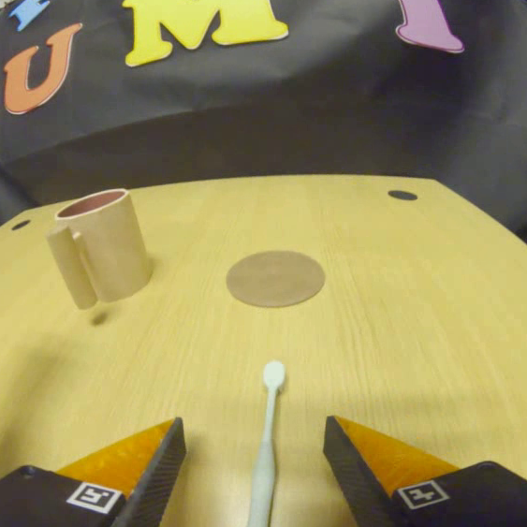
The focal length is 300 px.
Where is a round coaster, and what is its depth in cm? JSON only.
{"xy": [274, 278], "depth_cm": 28.2}
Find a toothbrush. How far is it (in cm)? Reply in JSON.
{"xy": [262, 472], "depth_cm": 12.9}
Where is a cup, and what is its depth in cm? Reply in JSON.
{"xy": [95, 238], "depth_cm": 22.8}
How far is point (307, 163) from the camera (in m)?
0.57
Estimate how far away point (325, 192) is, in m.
0.49
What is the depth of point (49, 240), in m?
0.18
